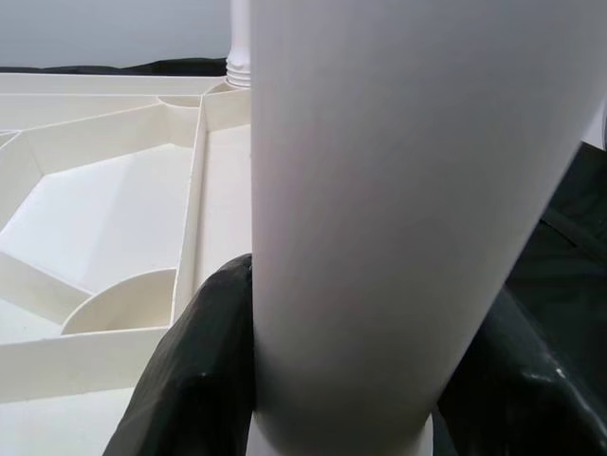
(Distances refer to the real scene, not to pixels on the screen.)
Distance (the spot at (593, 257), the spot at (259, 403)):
261 mm
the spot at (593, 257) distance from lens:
244 mm
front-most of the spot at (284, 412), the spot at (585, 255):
The spot at (284, 412)
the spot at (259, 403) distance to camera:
68 mm
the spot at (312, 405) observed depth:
61 mm
